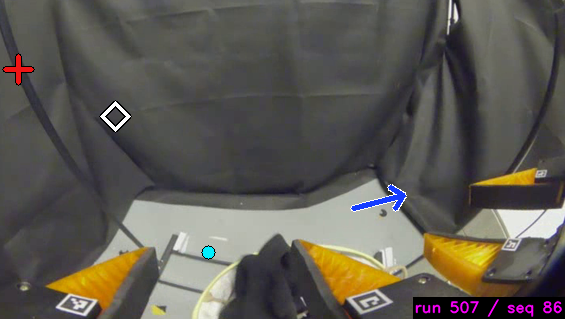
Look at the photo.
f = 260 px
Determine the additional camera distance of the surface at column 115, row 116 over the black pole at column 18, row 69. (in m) 0.575 m
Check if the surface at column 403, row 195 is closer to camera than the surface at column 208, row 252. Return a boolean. false
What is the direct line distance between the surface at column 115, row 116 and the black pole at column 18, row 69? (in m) 0.624 m
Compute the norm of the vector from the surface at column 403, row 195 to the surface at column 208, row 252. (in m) 0.858 m
